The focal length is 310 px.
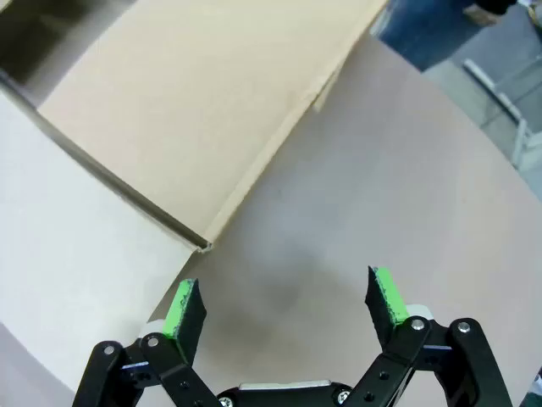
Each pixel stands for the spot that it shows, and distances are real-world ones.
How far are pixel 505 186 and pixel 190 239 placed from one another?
352 mm

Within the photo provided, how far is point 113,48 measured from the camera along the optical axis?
14.7 cm

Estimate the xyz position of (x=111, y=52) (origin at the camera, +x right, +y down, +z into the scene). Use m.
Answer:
(-0.093, -0.091, 0.147)

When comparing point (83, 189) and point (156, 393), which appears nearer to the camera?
point (83, 189)

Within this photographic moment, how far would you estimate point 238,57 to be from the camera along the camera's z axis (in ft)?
0.51

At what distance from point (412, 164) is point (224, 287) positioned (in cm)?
21.0

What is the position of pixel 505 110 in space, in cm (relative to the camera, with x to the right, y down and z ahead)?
(135.3, -57.5, 136.3)

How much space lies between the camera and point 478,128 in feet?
0.98

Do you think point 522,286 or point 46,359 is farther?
point 522,286

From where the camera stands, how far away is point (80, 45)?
248mm

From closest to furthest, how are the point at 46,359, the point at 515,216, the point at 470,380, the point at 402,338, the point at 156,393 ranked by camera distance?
the point at 470,380, the point at 402,338, the point at 46,359, the point at 156,393, the point at 515,216

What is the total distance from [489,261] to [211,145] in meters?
0.31

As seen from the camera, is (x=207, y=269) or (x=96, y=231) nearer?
(x=96, y=231)

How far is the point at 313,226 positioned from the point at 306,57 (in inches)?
5.63

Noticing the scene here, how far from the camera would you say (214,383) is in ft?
0.78

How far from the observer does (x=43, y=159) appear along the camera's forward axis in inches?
5.42

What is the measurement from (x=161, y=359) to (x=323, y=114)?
9.57 inches

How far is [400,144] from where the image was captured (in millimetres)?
280

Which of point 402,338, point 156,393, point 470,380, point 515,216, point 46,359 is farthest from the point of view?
point 515,216

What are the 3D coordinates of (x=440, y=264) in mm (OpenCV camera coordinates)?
(168, 53, 272)

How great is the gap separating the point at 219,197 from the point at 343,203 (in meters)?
0.15

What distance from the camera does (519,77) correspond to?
1.17 meters

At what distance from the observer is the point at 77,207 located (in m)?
0.14
